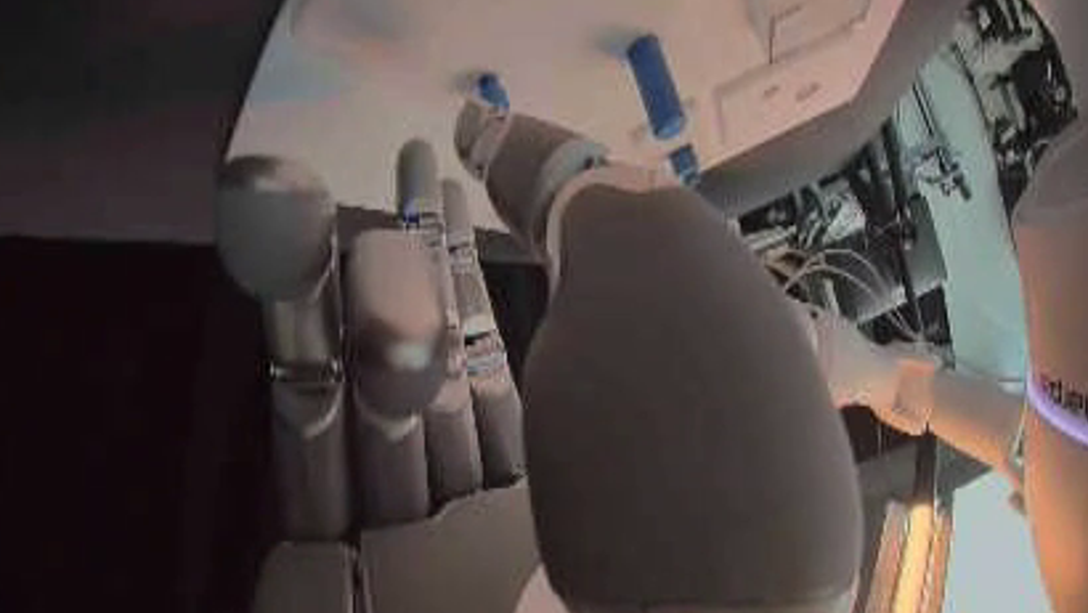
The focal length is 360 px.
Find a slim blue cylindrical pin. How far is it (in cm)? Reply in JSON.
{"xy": [664, 110], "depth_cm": 14.2}
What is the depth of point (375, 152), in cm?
17.6
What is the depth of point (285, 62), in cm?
10.6
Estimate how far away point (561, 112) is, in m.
0.202
